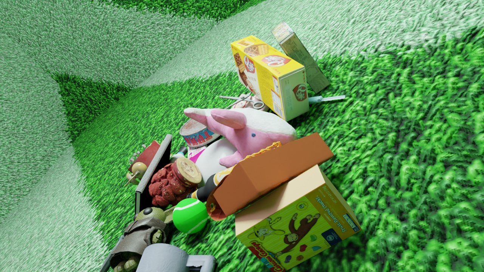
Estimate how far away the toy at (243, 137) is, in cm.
70.0
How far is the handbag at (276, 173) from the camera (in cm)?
49.7
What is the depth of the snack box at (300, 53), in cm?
78.6
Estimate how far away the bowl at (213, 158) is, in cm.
79.4
